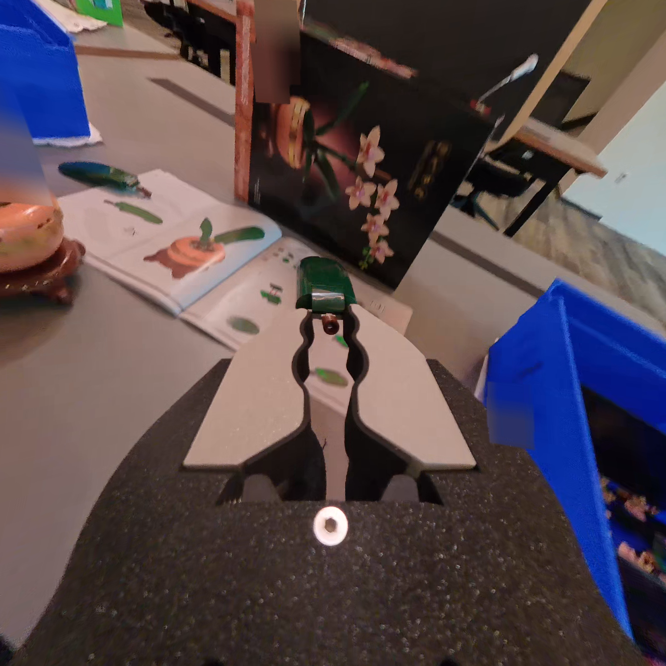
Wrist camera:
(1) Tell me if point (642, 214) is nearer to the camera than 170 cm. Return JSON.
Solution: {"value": false}
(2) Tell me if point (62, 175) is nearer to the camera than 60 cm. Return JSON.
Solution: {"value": true}
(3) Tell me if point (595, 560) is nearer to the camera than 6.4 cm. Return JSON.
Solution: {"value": false}
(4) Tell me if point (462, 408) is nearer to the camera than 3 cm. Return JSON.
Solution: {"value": false}
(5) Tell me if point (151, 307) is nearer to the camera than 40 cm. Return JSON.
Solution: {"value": true}
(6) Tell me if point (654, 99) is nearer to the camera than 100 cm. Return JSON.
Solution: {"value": false}
